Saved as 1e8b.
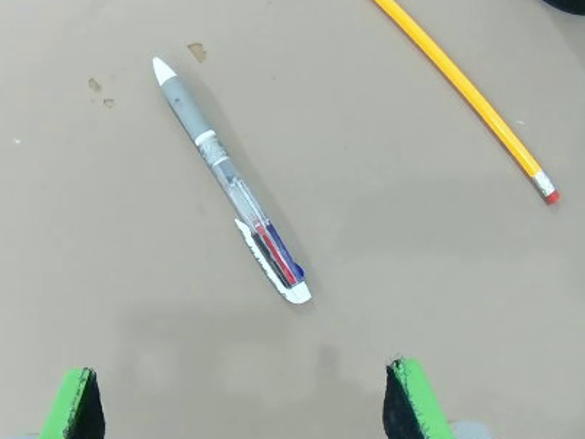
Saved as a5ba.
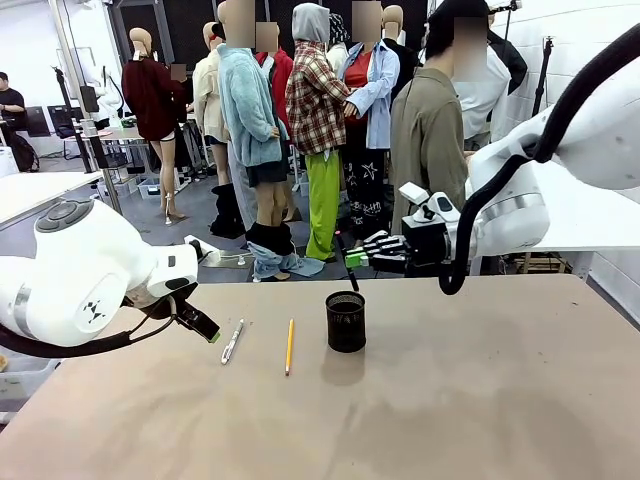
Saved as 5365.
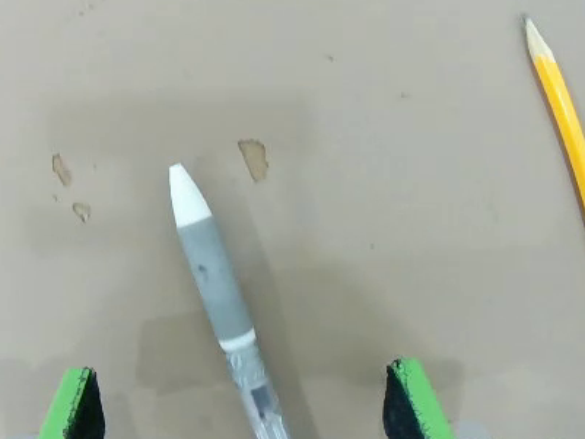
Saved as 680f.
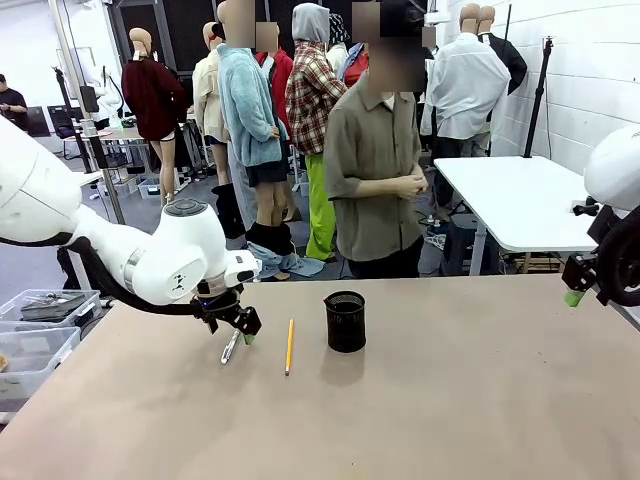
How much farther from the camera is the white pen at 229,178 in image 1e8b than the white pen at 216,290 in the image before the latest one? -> 4.0 inches
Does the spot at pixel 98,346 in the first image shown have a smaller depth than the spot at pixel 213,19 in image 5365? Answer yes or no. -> no
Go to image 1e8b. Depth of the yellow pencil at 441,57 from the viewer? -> 10.1 inches
